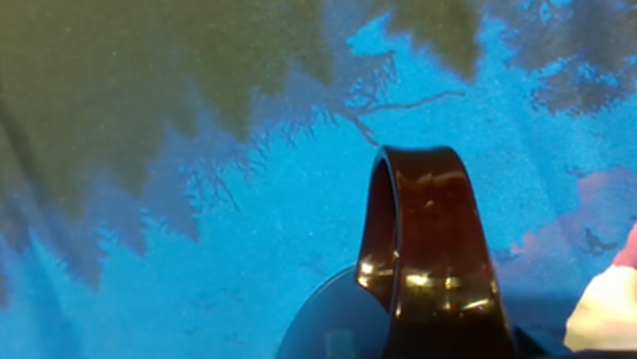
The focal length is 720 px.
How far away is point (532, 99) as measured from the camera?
33.3 centimetres

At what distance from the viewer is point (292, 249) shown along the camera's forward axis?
0.328 metres

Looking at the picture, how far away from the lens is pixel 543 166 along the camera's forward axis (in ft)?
1.091

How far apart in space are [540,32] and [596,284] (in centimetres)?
11.9

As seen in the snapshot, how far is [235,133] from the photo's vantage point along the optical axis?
328mm

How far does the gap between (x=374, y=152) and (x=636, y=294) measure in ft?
0.447

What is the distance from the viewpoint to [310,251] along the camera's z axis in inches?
12.91

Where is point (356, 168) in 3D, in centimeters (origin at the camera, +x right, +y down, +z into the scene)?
(1.8, -0.5, 33.0)

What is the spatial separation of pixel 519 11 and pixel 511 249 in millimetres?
110

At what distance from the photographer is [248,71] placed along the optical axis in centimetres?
33.0

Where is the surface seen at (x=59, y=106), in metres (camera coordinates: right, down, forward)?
(-0.116, -0.033, 0.323)

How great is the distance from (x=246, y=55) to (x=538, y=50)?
135mm

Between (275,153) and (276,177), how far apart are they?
1.1 centimetres

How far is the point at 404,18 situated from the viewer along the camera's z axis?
0.333 metres

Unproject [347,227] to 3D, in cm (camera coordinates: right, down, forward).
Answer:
(1.3, 2.2, 32.9)

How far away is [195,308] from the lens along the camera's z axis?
0.324 m

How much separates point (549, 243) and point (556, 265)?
1.1 cm

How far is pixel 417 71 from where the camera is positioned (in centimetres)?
33.2
